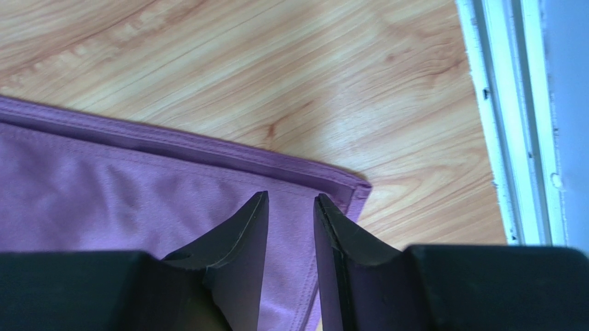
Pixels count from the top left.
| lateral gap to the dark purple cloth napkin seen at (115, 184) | left: 95 mm |
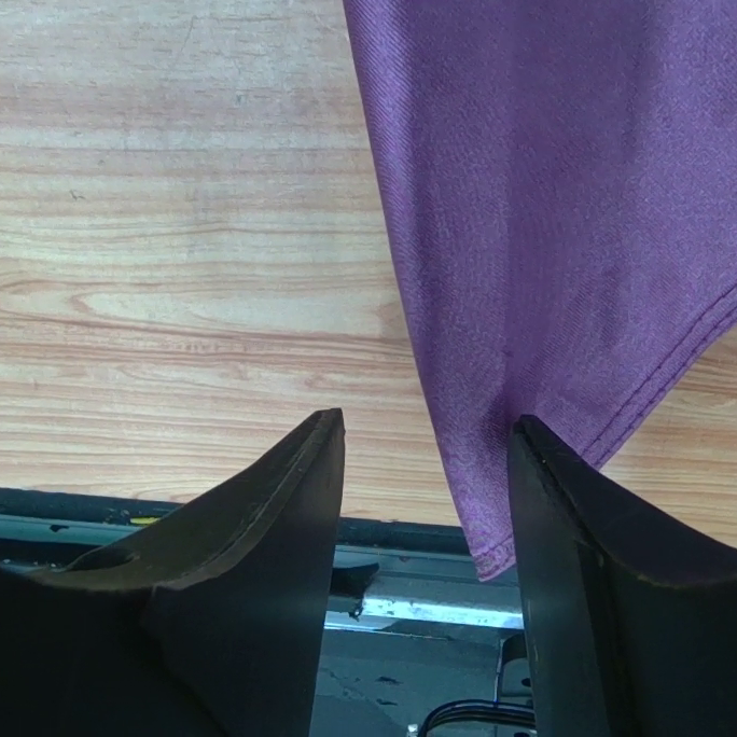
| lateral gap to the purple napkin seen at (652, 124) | right: 43 mm |
